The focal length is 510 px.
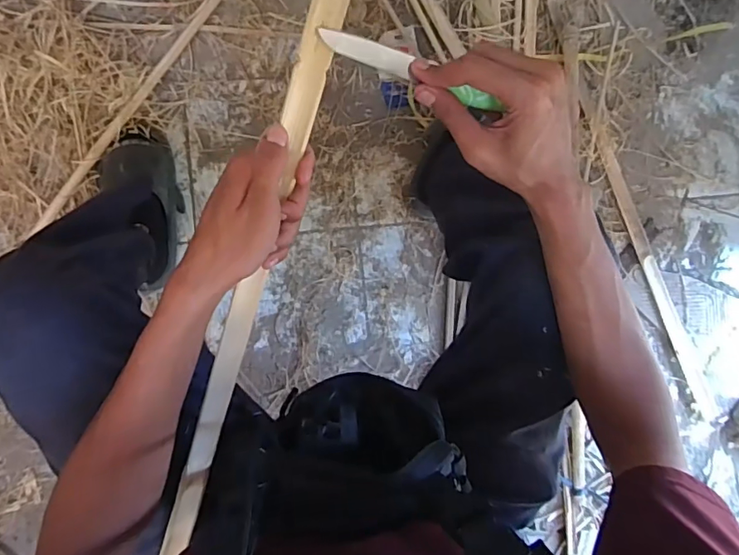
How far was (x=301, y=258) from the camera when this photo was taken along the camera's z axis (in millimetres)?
988

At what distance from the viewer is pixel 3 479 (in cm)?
95.0

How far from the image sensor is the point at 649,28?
1.09 meters

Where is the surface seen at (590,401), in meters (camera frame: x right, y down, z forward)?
(0.203, 0.113, 0.469)

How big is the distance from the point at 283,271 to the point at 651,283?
77.0 centimetres

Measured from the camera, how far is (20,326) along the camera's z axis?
0.42 m

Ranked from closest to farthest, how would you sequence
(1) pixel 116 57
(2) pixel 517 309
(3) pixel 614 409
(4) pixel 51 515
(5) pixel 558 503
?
(4) pixel 51 515 < (3) pixel 614 409 < (2) pixel 517 309 < (1) pixel 116 57 < (5) pixel 558 503

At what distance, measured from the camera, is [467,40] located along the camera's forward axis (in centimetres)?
99.6

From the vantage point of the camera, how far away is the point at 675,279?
43.06 inches

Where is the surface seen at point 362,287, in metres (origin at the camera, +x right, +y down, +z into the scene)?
(-0.014, 0.017, 1.004)

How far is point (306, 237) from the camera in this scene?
0.99m

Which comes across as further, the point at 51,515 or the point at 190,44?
the point at 190,44

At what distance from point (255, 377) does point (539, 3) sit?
95.1cm

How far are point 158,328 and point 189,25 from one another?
78.8cm

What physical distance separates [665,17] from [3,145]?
4.418ft

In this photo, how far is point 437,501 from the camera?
0.41 m

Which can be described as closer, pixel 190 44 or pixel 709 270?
pixel 190 44

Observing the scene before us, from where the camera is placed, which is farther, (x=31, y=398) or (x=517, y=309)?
(x=517, y=309)

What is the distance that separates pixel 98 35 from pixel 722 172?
131.7cm

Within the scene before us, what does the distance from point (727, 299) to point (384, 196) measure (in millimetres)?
795

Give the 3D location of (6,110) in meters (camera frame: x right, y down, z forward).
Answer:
(-0.603, -0.279, 0.840)

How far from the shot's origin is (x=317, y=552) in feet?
1.42

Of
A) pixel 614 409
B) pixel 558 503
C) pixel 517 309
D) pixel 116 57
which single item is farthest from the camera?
pixel 558 503
